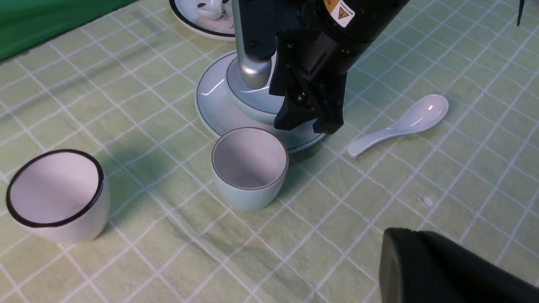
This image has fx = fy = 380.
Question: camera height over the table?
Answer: Approx. 368 mm

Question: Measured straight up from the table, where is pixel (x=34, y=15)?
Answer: Approx. 37 mm

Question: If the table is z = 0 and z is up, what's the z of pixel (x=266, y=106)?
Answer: Approx. 31 mm

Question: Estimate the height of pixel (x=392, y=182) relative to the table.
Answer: Approx. 0 mm

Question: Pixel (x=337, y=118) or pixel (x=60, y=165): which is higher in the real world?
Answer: Pixel (x=337, y=118)

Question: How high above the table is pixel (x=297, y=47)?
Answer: Approx. 155 mm

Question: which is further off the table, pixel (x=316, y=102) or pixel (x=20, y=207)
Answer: Pixel (x=316, y=102)

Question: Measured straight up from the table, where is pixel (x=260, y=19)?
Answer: Approx. 187 mm

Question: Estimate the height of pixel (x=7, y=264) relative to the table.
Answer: Approx. 0 mm

